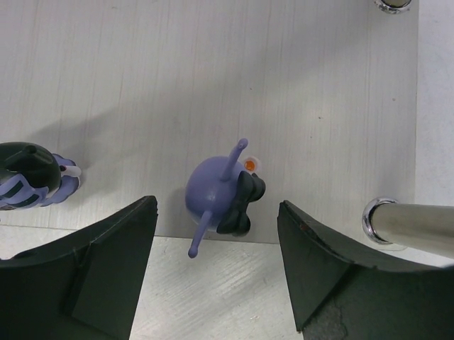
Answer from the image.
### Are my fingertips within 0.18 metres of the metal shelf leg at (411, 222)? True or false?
true

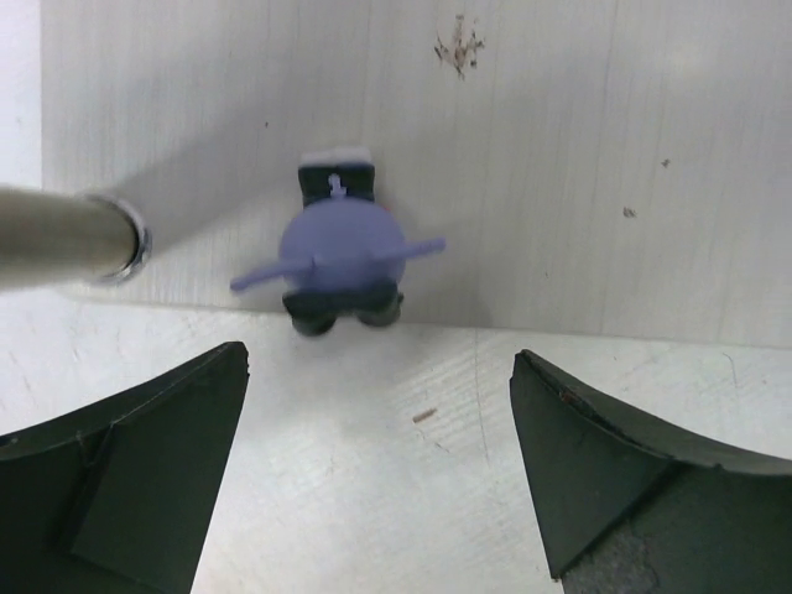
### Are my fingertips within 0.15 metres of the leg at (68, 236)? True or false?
true

